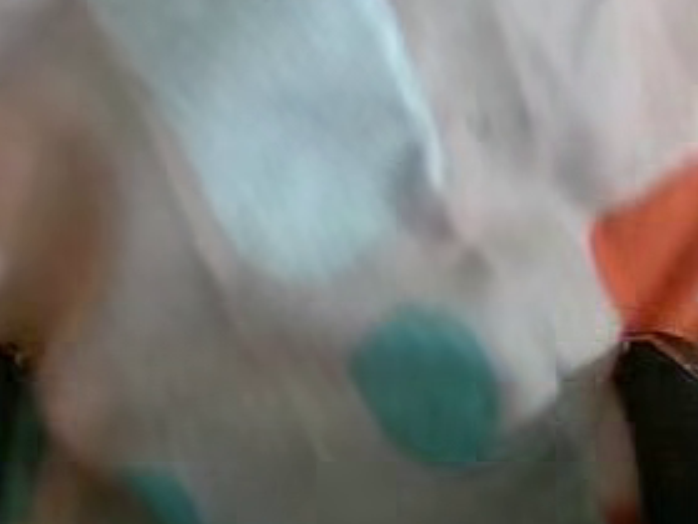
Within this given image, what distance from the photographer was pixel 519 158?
9.9 centimetres

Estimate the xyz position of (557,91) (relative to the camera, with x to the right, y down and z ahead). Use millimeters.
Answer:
(20, -17, 102)

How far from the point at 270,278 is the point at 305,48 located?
0.020 m

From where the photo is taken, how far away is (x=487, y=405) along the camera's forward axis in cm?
9.5

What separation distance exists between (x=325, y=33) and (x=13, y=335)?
4.0 cm

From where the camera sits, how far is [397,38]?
9.0 cm

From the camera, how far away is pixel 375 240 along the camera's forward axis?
90 mm

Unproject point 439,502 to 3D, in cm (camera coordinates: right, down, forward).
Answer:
(0.8, 2.2, 9.6)

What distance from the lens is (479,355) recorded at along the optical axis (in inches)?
3.69

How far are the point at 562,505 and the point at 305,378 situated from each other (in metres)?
0.028

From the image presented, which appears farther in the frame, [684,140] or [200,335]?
[684,140]

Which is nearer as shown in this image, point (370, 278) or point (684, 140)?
point (370, 278)

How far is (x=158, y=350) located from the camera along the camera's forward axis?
9.0 cm

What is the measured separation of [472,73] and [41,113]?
0.039m

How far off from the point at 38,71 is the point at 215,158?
1.6 cm

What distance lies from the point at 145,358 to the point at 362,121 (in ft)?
0.093

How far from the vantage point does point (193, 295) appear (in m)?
0.088

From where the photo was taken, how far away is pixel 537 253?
98 mm

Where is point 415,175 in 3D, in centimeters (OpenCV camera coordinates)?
(0.6, -0.8, 9.1)

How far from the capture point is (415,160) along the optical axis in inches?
3.59

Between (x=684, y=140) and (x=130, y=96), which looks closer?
(x=130, y=96)
